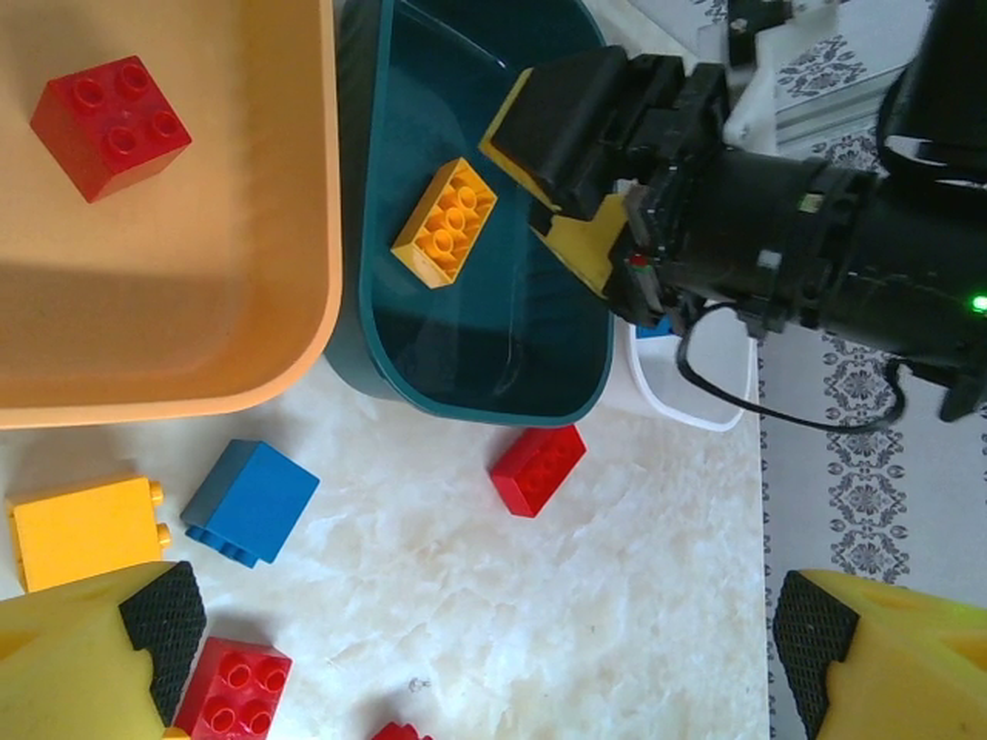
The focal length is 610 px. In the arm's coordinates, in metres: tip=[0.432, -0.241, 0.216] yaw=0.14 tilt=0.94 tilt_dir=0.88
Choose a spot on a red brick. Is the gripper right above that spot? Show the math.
Red brick: at (538, 467)
Where the gripper would land: (152, 513)
Gap right in the image ≈ 0.212 m
Gap up in the image ≈ 0.013 m
Image right, in the arm's axes = (cos(yaw), sin(yaw)) = (cos(0.14), sin(0.14)) = (0.990, 0.140)
Image up, in the arm's axes = (-sin(yaw), cos(yaw)) = (-0.140, 0.990)
Move = gap right · image right + gap up · image up = 0.212 · (0.990, 0.140) + 0.013 · (-0.140, 0.990) = (0.208, 0.043) m
New position = tip + move = (0.432, -0.241) + (0.208, 0.043) = (0.640, -0.198) m
Length of the move = √(0.208² + 0.043²) = 0.212 m
Lined up (within 0.02 m)? 0.212 ≥ 0.02, so no
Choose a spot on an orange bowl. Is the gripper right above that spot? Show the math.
Orange bowl: at (233, 355)
Where the gripper would land: (152, 513)
Gap right in the image ≈ 0.030 m
Gap up in the image ≈ 0.060 m
Image right, in the arm's axes = (cos(yaw), sin(yaw)) = (cos(0.14), sin(0.14)) = (0.990, 0.140)
Image up, in the arm's axes = (-sin(yaw), cos(yaw)) = (-0.140, 0.990)
Move = gap right · image right + gap up · image up = 0.030 · (0.990, 0.140) + 0.060 · (-0.140, 0.990) = (0.021, 0.064) m
New position = tip + move = (0.432, -0.241) + (0.021, 0.064) = (0.453, -0.177) m
Length of the move = √(0.021² + 0.064²) = 0.067 m
Lined up (within 0.02 m)? 0.067 ≥ 0.02, so no
